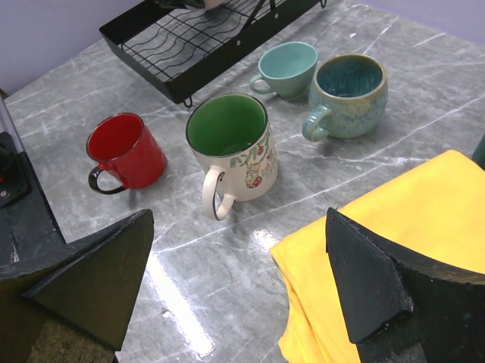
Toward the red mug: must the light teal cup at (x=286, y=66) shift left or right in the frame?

left

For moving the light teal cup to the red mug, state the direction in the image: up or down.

down

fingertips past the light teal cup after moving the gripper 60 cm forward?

yes

